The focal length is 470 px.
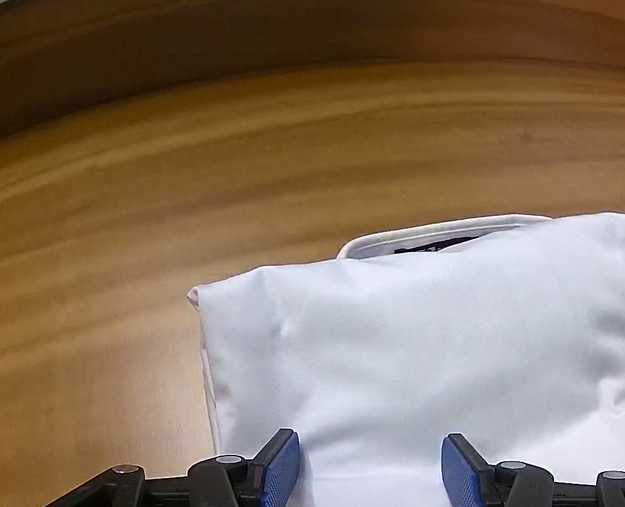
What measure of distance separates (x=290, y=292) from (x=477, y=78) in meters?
0.332

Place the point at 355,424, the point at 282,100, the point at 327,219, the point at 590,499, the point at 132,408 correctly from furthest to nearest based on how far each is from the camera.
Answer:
the point at 282,100 → the point at 327,219 → the point at 132,408 → the point at 355,424 → the point at 590,499

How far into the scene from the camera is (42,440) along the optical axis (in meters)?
0.182

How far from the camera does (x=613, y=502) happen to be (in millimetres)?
63

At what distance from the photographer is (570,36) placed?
40.1 centimetres

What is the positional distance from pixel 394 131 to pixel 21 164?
0.985ft

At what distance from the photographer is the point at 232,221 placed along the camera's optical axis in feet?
0.889

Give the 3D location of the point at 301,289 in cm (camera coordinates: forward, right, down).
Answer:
(16.1, -0.4, 1.2)

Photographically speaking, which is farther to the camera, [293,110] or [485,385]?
[293,110]

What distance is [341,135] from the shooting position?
12.90 inches

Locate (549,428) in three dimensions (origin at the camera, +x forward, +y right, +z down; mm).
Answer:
(144, 85, 62)

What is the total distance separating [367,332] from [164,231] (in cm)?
16.2

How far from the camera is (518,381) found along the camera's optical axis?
0.145 m

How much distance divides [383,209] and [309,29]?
191 millimetres

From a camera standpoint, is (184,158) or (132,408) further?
(184,158)

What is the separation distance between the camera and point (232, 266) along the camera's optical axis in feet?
0.808

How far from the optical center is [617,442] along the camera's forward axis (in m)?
0.140
